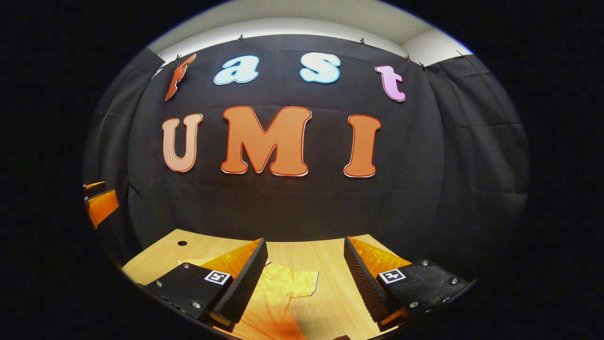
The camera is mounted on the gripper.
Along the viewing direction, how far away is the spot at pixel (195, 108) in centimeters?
The camera sees the spot at pixel (195, 108) at a depth of 51 cm.
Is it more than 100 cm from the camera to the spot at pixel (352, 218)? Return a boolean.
false
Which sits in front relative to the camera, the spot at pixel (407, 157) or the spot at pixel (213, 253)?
In the comparison between the spot at pixel (407, 157) and the spot at pixel (213, 253), the closer to the camera is the spot at pixel (213, 253).
